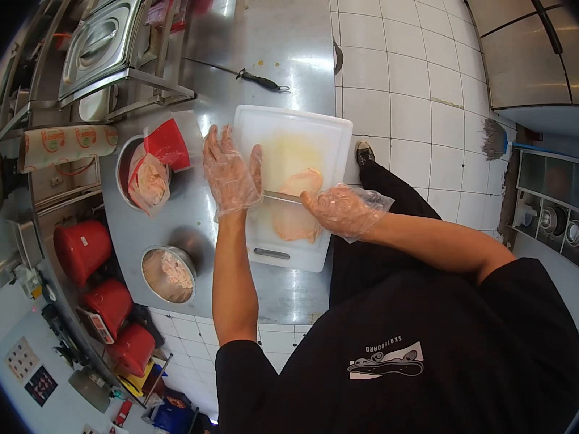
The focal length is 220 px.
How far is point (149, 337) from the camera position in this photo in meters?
1.70

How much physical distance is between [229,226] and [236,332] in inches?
7.61

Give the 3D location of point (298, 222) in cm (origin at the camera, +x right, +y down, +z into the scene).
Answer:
(2.0, 1.3, 48.2)

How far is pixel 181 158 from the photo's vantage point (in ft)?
1.41

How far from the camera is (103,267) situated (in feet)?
4.93

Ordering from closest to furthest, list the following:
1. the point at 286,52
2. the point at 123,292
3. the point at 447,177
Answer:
the point at 286,52 → the point at 447,177 → the point at 123,292

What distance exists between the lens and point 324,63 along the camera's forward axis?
0.39 m

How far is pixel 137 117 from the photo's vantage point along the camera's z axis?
0.47 meters

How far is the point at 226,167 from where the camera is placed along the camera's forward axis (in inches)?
15.65

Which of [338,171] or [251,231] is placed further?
[251,231]

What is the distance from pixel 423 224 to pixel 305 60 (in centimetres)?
40.1

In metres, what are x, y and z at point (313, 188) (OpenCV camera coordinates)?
(0.050, -0.059, 0.458)

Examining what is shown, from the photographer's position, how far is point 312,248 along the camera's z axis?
498 millimetres

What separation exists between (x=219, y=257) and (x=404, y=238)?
0.32m

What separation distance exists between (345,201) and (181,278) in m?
0.47

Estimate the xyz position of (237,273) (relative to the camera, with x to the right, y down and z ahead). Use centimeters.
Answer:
(-9.3, 9.9, 37.8)

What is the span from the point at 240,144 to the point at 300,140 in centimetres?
12.9

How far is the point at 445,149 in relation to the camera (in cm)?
118.0

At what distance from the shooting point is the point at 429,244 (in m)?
0.29

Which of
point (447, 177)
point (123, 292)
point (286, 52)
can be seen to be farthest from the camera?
point (123, 292)

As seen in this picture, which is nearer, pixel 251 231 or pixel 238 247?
pixel 238 247

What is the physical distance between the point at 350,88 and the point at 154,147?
121.2 centimetres
